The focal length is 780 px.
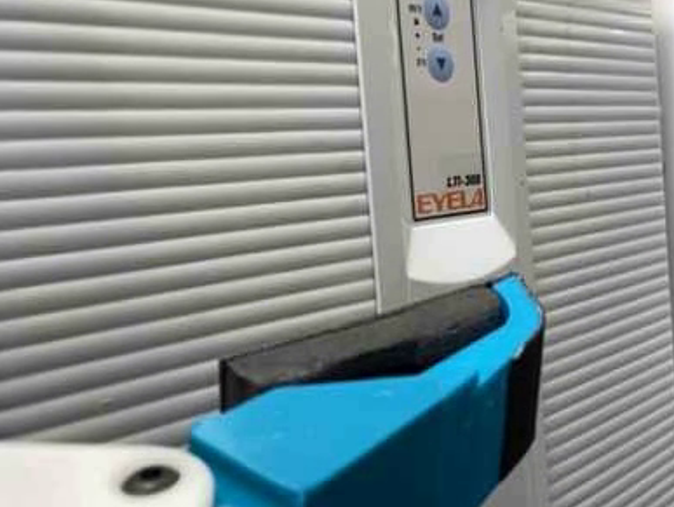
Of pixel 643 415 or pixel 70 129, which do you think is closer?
pixel 70 129

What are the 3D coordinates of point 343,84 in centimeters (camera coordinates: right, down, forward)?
(0.2, -5.2, 23.9)

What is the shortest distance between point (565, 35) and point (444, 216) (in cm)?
9.7

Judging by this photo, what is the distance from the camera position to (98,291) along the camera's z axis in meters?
0.202

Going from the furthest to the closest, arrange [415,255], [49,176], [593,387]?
[593,387], [415,255], [49,176]

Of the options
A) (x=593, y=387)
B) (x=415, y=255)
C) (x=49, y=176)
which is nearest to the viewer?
(x=49, y=176)

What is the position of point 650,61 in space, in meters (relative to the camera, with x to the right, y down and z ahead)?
(0.141, -0.086, 0.338)

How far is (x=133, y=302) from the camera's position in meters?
0.207

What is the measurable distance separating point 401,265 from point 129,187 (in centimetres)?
9.1

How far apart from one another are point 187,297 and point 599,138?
192mm

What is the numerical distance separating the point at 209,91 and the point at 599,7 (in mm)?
185

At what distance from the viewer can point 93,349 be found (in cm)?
20.2

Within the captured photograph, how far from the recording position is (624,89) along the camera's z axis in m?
0.328

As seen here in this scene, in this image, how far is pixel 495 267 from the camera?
27.8 cm

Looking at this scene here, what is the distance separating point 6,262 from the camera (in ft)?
0.629

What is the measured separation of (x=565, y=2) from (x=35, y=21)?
200mm

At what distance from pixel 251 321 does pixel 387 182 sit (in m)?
0.063

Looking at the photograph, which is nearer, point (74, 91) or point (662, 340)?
point (74, 91)

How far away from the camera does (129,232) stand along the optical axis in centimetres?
20.5

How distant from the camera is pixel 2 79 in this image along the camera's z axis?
0.189 metres

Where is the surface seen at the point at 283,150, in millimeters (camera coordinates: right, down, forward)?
(-16, -30, 228)

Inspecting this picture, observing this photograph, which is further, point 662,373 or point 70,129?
point 662,373

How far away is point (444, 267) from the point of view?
266mm
